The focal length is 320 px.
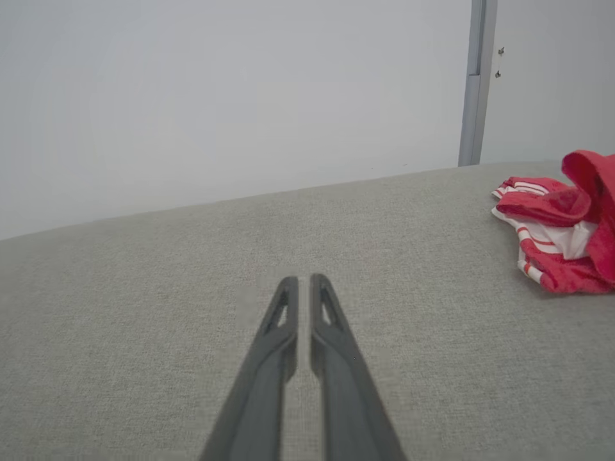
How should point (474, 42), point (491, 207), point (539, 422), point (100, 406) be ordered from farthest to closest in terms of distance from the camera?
point (474, 42), point (491, 207), point (100, 406), point (539, 422)

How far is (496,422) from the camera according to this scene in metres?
0.172

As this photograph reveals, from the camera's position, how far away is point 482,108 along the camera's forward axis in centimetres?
62.9

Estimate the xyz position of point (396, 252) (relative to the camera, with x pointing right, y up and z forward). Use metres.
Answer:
(0.081, -0.020, 0.295)

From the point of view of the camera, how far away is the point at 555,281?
221mm

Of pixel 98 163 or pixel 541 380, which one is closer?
pixel 541 380

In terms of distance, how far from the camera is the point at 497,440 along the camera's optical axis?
16.5cm

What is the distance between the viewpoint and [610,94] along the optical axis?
620 millimetres

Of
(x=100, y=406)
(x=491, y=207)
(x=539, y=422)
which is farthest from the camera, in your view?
(x=491, y=207)

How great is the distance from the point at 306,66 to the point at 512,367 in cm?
50.5

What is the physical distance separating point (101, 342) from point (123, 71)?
18.32 inches

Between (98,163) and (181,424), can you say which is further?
(98,163)

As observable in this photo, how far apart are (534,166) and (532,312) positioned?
0.310m

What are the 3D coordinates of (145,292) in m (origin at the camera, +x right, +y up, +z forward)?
(-0.157, -0.060, 0.300)

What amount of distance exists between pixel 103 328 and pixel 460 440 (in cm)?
28.3

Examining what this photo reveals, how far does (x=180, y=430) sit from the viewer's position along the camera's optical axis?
0.642 ft

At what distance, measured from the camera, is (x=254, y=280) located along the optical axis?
11.37 inches

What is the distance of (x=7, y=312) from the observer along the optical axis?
0.319 metres

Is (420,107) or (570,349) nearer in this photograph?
(570,349)

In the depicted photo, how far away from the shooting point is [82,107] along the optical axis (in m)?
0.546

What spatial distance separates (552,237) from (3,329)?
51.5 cm

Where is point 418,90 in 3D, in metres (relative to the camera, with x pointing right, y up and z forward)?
(0.193, 0.245, 0.556)
